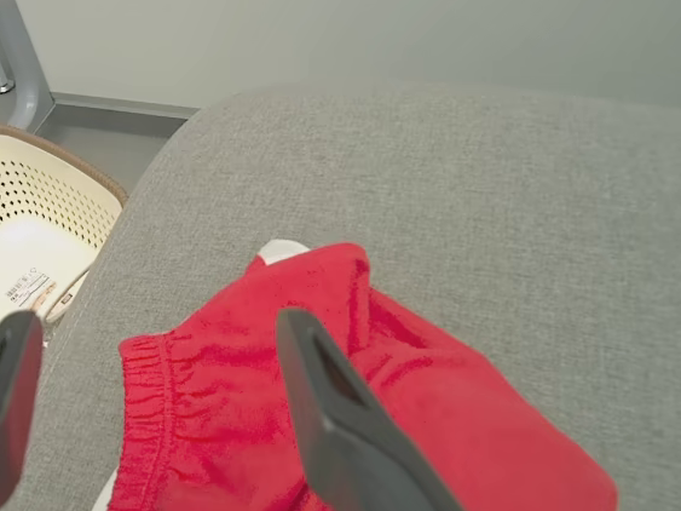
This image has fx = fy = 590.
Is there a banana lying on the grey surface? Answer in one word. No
What's the distance from my viewpoint to the point at (x=650, y=84)? (Unit: centimetres) A rough figure will do. Digits only. 69
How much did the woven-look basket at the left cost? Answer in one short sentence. The photo doesn't show what the basket cost, so I can't tell.
Is the distance from the camera to the point seen at (x=28, y=290) smaller than the distance from the camera to the point at (x=676, y=280)? Answer yes or no. No
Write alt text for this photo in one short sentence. A crumpled red cloth lies on a grey fabric surface beneath dark gripper fingers, with a cream basket at the left.
Camera distance of the point at (x=249, y=251)? (Unit: centimetres) A rough figure will do. Digits only. 29
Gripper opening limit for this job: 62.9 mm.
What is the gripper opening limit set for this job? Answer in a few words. 62.9 mm
Camera-to-point at (x=206, y=125) range? (Unit: centimetres) A rough figure will do. Digits only. 37
